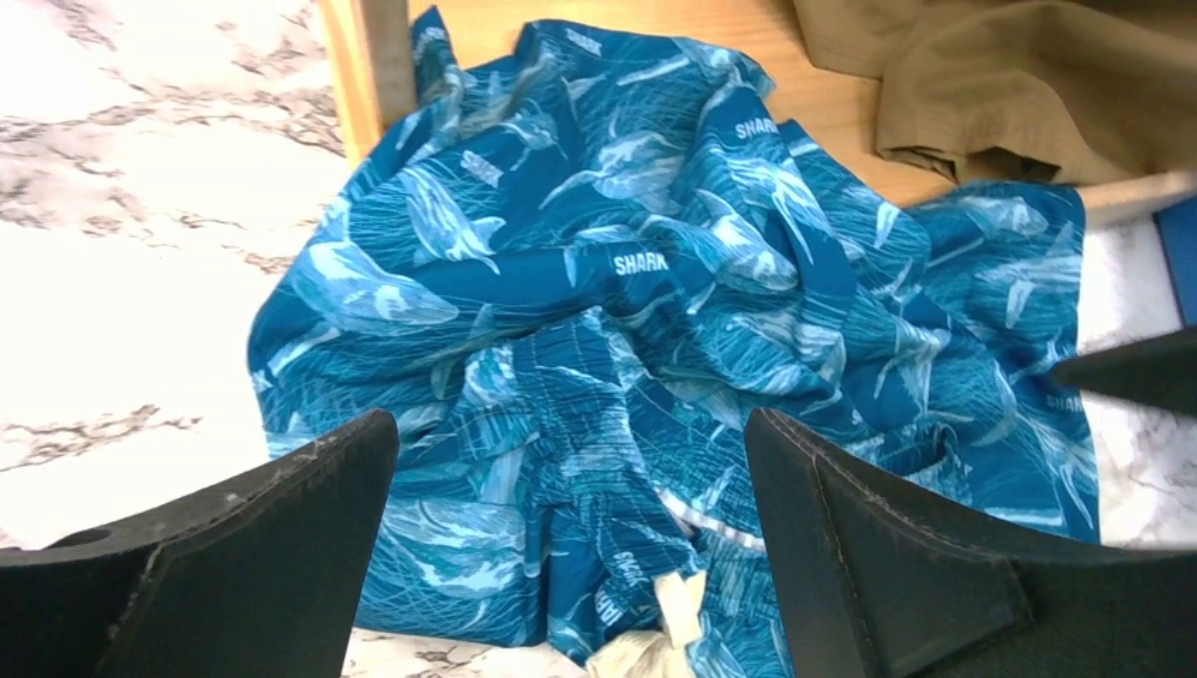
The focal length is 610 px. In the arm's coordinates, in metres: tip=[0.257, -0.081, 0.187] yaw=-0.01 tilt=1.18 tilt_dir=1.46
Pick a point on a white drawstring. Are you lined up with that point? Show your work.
White drawstring: pixel (658, 649)
Where the gripper would land, going straight down: (518, 474)
Gap right in the picture ≈ 0.070 m
Gap up in the picture ≈ -0.078 m
Picture right, in the arm's axes = (cos(yaw), sin(yaw)) = (cos(-0.01), sin(-0.01)) = (1.000, -0.010)
Picture up, in the arm's axes = (-sin(yaw), cos(yaw)) = (0.010, 1.000)
Move = gap right × picture right + gap up × picture up = 0.070 × (1.000, -0.010) + (-0.078) × (0.010, 1.000) = (0.069, -0.079) m
Goal = tip + move = (0.257, -0.081) + (0.069, -0.079) = (0.326, -0.160) m
Distance to move = √(0.069² + (-0.079)²) = 0.105 m
Lined up (within 0.02 m)? 0.105 ≥ 0.02, so no
